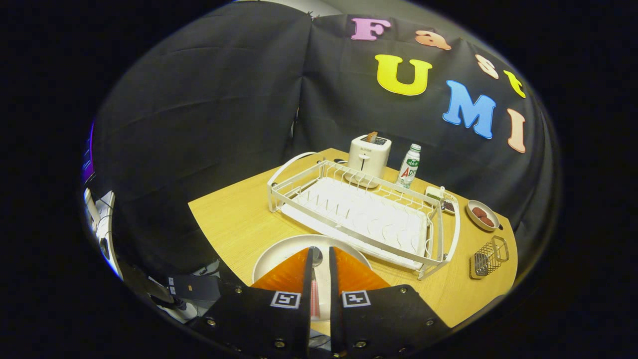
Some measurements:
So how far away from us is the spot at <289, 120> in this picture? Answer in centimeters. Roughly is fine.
The spot at <289, 120> sits about 90 centimeters away.
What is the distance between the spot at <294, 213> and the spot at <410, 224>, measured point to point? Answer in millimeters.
That's roughly 311 millimeters.
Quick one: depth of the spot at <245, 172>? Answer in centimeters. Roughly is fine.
85 centimeters or so.
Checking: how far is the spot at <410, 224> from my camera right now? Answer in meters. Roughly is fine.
0.39 meters or so.
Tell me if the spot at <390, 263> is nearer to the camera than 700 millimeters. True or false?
true
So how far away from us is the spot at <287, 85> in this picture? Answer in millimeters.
Maybe 754 millimeters.
